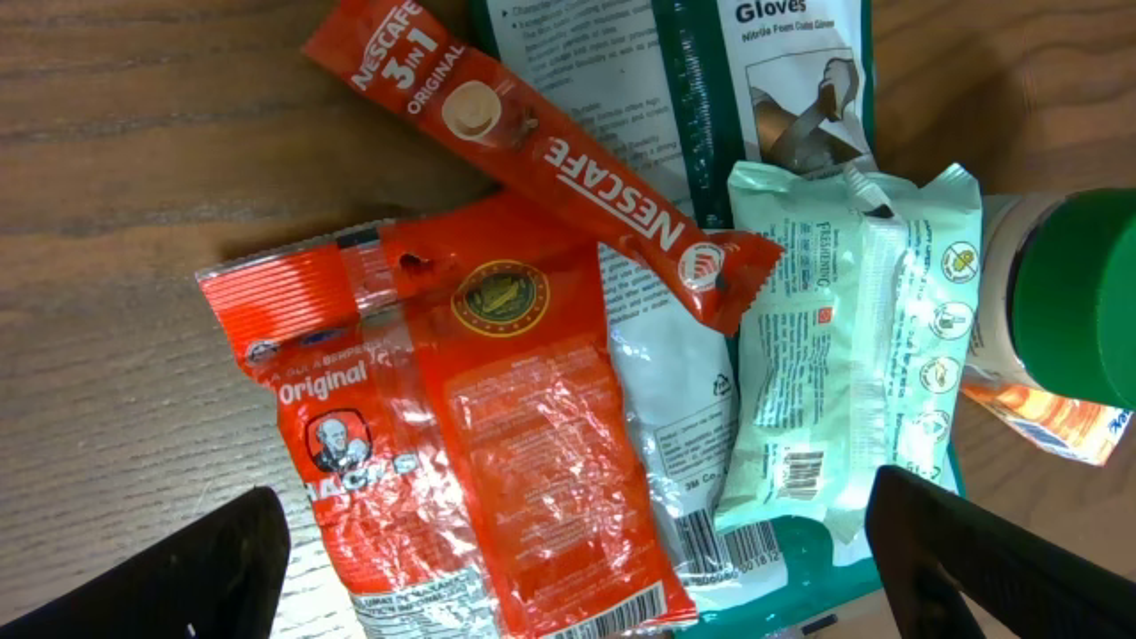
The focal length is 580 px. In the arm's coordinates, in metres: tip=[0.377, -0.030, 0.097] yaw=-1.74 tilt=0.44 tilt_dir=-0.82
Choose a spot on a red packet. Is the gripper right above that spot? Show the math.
Red packet: at (380, 43)
Where the gripper would land: (491, 417)
Error right in the picture ≈ -0.030 m
Error up in the picture ≈ 0.108 m
Picture right, in the arm's axes = (cos(yaw), sin(yaw)) = (cos(-1.74), sin(-1.74)) = (-0.168, -0.986)
Picture up, in the arm's axes = (-sin(yaw), cos(yaw)) = (0.986, -0.168)
Move = error right × picture right + error up × picture up = -0.030 × (-0.168, -0.986) + 0.108 × (0.986, -0.168) = (0.112, 0.011) m
Goal = tip + move = (0.377, -0.030) + (0.112, 0.011) = (0.489, -0.019) m
Distance to move = √(0.112² + 0.011²) = 0.113 m
Lined up (within 0.02 m)? 0.113 ≥ 0.02, so no
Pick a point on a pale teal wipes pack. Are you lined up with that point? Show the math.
Pale teal wipes pack: at (858, 320)
Where the gripper would land: (491, 417)
Error right in the picture ≈ 0.116 m
Error up in the picture ≈ 0.027 m
Picture right, in the arm's axes = (cos(yaw), sin(yaw)) = (cos(-1.74), sin(-1.74)) = (-0.168, -0.986)
Picture up, in the arm's axes = (-sin(yaw), cos(yaw)) = (0.986, -0.168)
Move = error right × picture right + error up × picture up = 0.116 × (-0.168, -0.986) + 0.027 × (0.986, -0.168) = (0.007, -0.119) m
Goal = tip + move = (0.377, -0.030) + (0.007, -0.119) = (0.384, -0.149) m
Distance to move = √(0.007² + (-0.119)²) = 0.119 m
Lined up (within 0.02 m)? 0.119 ≥ 0.02, so no
